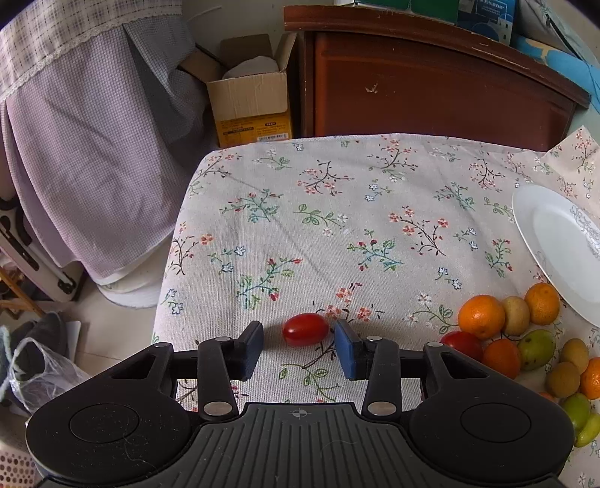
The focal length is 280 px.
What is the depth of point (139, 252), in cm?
43.9
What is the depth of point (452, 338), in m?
0.148
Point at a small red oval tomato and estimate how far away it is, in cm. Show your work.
Location: (306, 329)
Opposite edges: (303, 313), (308, 345)
Size in pixels = sqrt((308 - 303)**2 + (345 - 313)**2) = 32 px
True size ~ 1.9 cm
Distance from the camera = focal length * true size / size in pixels = 280 * 1.9 / 32 = 16.6 cm
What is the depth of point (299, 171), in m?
0.279
